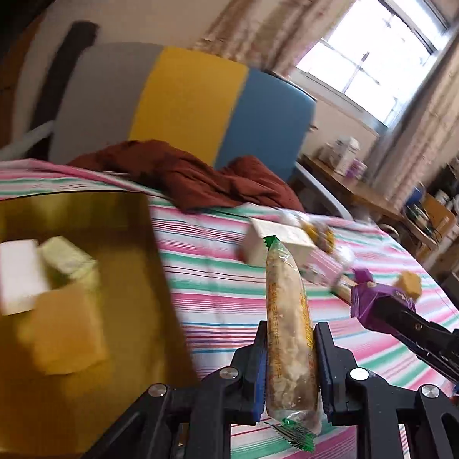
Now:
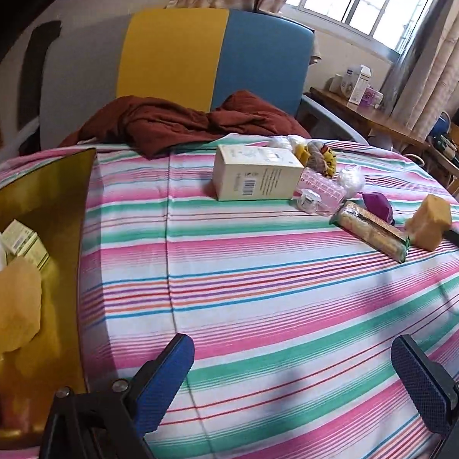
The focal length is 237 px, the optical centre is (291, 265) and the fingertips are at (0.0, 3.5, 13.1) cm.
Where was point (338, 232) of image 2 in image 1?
[336, 300]
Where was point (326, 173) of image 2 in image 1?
[327, 251]
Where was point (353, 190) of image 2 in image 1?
[346, 265]
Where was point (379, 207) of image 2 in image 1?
[365, 281]
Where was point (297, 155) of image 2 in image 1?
[307, 234]
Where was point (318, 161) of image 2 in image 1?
[322, 240]
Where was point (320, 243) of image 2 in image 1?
[324, 308]
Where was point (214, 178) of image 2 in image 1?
[243, 245]
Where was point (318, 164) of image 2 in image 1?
[321, 243]
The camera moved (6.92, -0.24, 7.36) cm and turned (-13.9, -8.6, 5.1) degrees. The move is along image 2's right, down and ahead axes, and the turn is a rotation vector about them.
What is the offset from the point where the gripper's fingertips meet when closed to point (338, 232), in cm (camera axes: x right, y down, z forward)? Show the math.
In image 1: (336, 300)
Lens distortion: small
Without the rotation = (336, 300) rotated by (13.9, 8.6, -5.1) degrees = (375, 236)
Parallax in x = 375 - 338 = 37 px
Pixels from centre = 375 - 291 = 84 px
Depth = (focal length * move right - pixels from centre * move ahead) / parallax = (237 * 6.92 - 84 * 7.36) / 37 = (1640.04 - 618.24) / 37 = 1021.8 / 37 = 27.6 cm
Right of the camera ≈ 5.5 cm
Down from the camera ≈ -4.0 cm
From the fingertips = (right, down, depth) - fingertips = (5.5, -4.0, 27.6) - (0.0, 3.5, 13.1) = (5.5, -7.5, 14.5) cm
Between the fingers? no
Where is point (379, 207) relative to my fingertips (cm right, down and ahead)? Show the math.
In image 1: (365, 281)
Lens distortion: too large to triangulate
Depth by eye ≈ 31.5 cm
Right of the camera ≈ 12.5 cm
Down from the camera ≈ -8.3 cm
From the fingertips = (right, down, depth) - fingertips = (12.5, -8.3, 31.5) - (0.0, 3.5, 13.1) = (12.5, -11.8, 18.4) cm
Between the fingers? no
